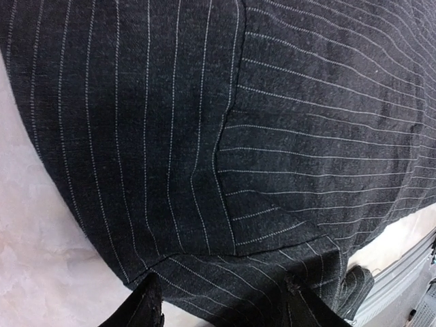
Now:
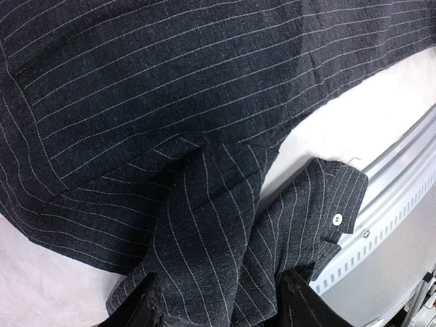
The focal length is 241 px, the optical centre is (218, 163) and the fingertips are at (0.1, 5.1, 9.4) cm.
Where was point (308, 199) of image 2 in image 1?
[349, 295]
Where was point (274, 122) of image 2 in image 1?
[359, 242]
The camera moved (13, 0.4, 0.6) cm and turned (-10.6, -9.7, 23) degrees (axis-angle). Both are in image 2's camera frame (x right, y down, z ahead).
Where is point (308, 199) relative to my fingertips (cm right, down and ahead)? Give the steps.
In image 1: (349, 295)
Lens distortion: too large to triangulate
Depth by eye ≈ 16.5 cm
Right of the camera ≈ 6.5 cm
Down from the camera ≈ 2.6 cm
Offset = (right, down, depth) - fingertips = (6.5, 2.6, 16.5) - (0.1, 5.1, 9.4) = (6.4, -2.5, 7.1) cm
If I closed now, would that point be between the fingertips? no
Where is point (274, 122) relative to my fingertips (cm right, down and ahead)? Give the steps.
In image 1: (359, 242)
Lens distortion: too large to triangulate
Depth by eye ≈ 14.4 cm
Right of the camera = (x - centre x) · depth / focal length = (274 - 218) · 14.4 / 241 = 3.3 cm
Down from the camera = (y - centre y) · depth / focal length = (122 - 163) · 14.4 / 241 = -2.4 cm
Offset = (right, down, depth) - fingertips = (3.3, -2.4, 14.4) - (0.1, 5.1, 9.4) = (3.2, -7.5, 5.0) cm
If I closed now, would that point be between the fingertips? no
